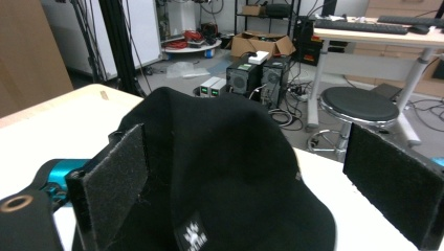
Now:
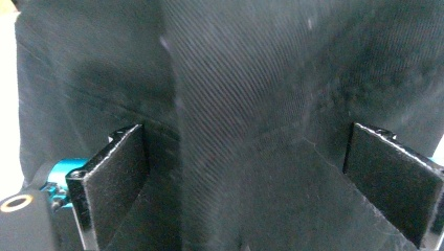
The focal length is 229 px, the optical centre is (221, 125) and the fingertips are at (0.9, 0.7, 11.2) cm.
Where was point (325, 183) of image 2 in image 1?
[245, 200]
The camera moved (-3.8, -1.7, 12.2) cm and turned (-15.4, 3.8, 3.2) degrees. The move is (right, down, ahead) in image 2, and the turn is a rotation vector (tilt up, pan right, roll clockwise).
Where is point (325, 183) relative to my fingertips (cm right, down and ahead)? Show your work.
In image 1: (245, 200)
Lens distortion: small
Corrected for the turn = (245, 200) rotated by (15.4, -3.8, -3.2) degrees = (231, 135)
Disparity in x = 231 - 325 = -94 px
Pixels from centre = 231 - 221 = 10 px
Depth = (focal length · move right - pixels from centre · move ahead) / disparity = (229 · (-3.8) - 10 · 12.2) / (-94) = (-870.2 - 122) / (-94) = -992.2 / (-94) = 10.6 cm
Right of the camera = (x - centre x) · depth / focal length = (325 - 221) · 10.6 / 229 = 4.8 cm
Down from the camera = (y - centre y) · depth / focal length = (183 - 125) · 10.6 / 229 = 2.7 cm
Offset = (right, down, depth) - fingertips = (4.8, 2.7, 10.6) - (0.9, 0.7, 11.2) = (3.9, 2.0, -0.6) cm
Between the fingers? maybe
